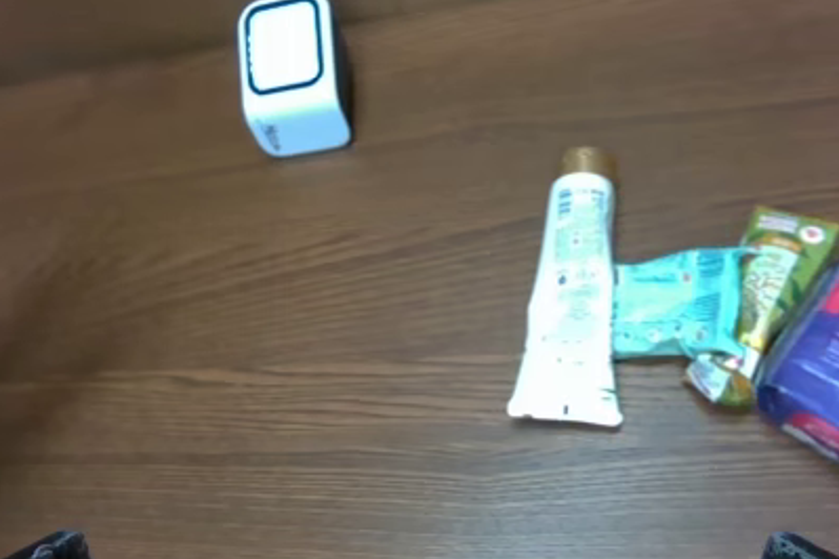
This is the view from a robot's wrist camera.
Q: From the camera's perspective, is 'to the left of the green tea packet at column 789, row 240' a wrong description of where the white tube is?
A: no
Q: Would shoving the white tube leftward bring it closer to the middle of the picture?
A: yes
